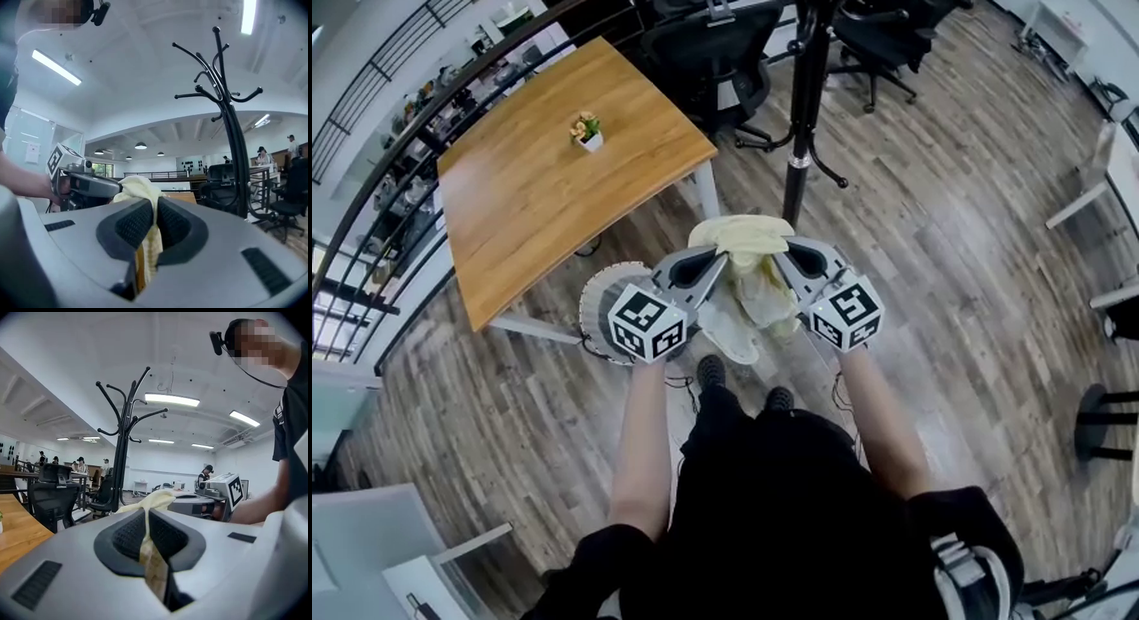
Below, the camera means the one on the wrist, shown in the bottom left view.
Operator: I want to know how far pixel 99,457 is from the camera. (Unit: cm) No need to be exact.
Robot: Looks like 460 centimetres.
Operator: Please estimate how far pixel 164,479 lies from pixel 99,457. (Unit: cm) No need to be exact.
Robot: It comes to 395 centimetres.
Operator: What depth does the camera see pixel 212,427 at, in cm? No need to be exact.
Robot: It's 344 centimetres away.
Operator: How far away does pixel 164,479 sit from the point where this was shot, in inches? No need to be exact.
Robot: 199 inches.
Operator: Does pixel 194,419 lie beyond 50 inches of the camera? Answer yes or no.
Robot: yes
